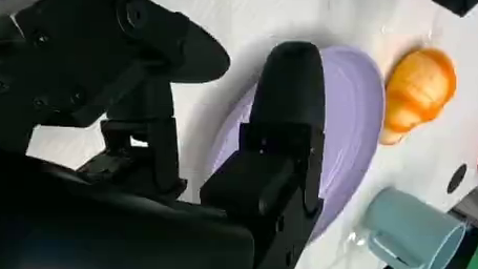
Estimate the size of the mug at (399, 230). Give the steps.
Actual size: about 11.5 cm
Edge pixels: (365, 213), (452, 258)
Size in the image = sqrt((452 - 365)^2 + (258 - 213)^2) = 98 px
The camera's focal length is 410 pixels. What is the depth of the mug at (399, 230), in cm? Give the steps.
Distance from the camera = focal length * actual size / size in the image = 410 * 11.5 / 98 = 48.1 cm
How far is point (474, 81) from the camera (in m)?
0.555
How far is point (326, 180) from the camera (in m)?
0.392
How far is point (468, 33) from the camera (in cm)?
47.6
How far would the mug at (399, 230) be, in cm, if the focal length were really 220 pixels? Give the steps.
Distance from the camera = focal length * actual size / size in the image = 220 * 11.5 / 98 = 25.8 cm
